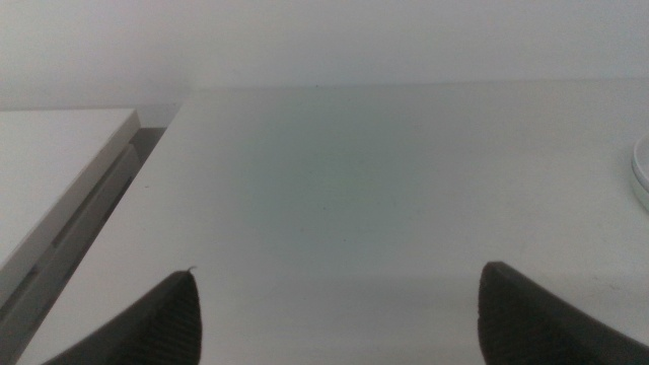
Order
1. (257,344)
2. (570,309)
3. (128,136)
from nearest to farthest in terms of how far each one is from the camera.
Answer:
(570,309)
(257,344)
(128,136)

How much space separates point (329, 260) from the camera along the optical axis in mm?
342

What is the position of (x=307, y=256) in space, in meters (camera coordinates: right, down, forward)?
(-0.012, 0.055, 0.347)

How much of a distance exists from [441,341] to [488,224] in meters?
0.12

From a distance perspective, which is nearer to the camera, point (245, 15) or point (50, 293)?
point (50, 293)

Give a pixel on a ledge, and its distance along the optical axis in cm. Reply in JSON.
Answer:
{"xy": [61, 172], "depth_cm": 46.7}

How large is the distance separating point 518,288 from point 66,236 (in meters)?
0.42

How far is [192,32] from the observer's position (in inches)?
23.19

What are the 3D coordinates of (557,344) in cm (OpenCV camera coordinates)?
(4.2, 2.9, 8.4)

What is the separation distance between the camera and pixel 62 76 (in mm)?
625

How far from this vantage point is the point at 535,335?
91 mm

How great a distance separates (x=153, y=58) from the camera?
0.61 m

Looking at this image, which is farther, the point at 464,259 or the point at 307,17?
the point at 307,17

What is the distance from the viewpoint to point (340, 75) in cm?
61.5

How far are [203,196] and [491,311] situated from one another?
347mm

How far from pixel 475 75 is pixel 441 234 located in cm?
32.7

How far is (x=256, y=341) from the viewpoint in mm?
284

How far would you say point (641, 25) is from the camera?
0.57 meters
